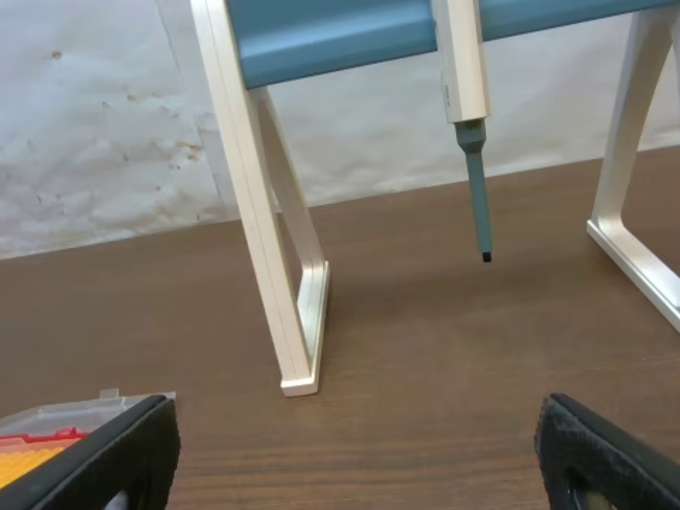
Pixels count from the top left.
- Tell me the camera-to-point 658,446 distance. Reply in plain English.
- About 0.247 m.
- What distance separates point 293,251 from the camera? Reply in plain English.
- Around 0.531 m.
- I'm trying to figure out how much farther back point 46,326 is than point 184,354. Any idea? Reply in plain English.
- That's about 0.093 m.
